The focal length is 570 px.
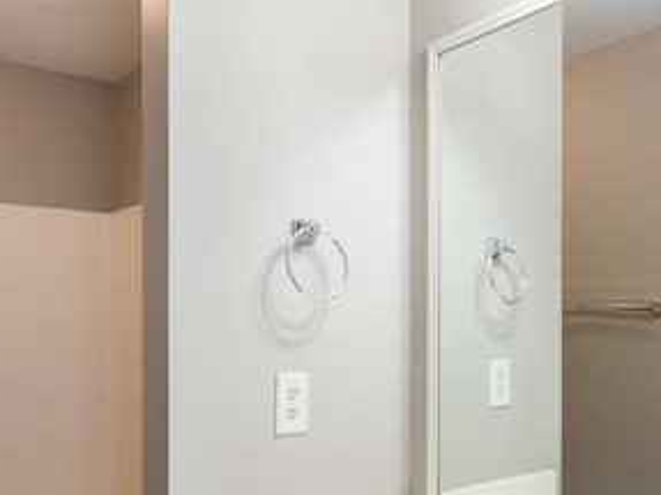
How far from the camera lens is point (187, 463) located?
3.35 ft

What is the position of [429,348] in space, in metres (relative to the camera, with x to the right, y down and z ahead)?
(0.23, 0.25, 1.39)

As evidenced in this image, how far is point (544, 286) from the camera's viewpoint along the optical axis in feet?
4.31

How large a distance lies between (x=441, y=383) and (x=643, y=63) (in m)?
0.76

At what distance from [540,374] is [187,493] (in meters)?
0.80

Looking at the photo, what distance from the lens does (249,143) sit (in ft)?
3.85

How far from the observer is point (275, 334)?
1170 mm

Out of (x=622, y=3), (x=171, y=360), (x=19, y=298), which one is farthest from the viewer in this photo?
(x=19, y=298)

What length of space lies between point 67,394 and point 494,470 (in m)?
2.05

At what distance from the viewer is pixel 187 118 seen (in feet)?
3.57

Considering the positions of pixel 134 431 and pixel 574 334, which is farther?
pixel 134 431

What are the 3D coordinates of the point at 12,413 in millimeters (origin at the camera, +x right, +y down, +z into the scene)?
(-1455, 756, 2384)

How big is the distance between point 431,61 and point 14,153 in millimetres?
2030

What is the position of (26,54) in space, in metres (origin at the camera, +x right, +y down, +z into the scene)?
(-1.38, -0.86, 2.52)

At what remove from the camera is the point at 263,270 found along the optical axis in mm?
1165

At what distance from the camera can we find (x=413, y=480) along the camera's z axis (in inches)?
54.3

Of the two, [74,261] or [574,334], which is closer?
[574,334]

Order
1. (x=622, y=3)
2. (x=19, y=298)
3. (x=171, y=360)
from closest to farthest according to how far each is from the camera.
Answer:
(x=171, y=360) → (x=622, y=3) → (x=19, y=298)

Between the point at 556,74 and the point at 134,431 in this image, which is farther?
the point at 134,431

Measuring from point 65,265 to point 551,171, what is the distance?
220cm

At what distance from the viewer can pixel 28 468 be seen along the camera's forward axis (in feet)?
7.83

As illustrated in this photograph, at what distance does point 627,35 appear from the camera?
1.21m

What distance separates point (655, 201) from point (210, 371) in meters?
0.90
